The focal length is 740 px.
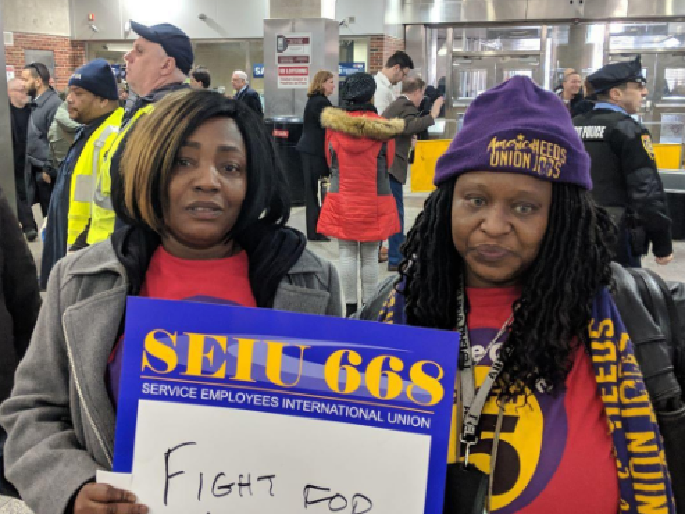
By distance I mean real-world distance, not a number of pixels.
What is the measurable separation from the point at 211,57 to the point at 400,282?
16989mm

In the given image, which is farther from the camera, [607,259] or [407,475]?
[607,259]

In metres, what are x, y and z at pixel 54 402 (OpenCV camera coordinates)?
(-0.56, 0.28, 1.43)

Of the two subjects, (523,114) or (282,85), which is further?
(282,85)

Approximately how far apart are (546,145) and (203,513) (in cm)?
83

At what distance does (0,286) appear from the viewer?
8.55 feet

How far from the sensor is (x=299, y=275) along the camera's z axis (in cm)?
158

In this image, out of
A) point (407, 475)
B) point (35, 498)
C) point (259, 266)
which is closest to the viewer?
point (407, 475)

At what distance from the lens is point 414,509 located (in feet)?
3.65

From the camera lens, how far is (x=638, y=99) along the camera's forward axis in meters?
4.84

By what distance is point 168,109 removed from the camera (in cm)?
148

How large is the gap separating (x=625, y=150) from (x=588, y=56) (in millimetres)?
12046

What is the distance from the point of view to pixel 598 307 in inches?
51.4

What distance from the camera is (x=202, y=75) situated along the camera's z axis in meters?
9.06

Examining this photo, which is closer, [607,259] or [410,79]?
[607,259]

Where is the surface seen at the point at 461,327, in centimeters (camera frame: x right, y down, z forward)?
(22, 13, 138)

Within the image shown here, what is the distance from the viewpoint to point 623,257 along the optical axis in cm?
481

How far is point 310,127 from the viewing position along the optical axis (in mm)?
7479

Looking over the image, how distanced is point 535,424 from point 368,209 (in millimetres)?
4490

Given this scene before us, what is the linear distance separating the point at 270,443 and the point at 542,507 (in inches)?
18.4

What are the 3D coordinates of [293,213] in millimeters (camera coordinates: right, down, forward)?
(-687, -619, 10400)

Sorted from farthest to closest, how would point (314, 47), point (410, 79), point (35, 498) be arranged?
point (314, 47) > point (410, 79) > point (35, 498)

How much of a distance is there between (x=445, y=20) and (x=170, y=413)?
15548mm
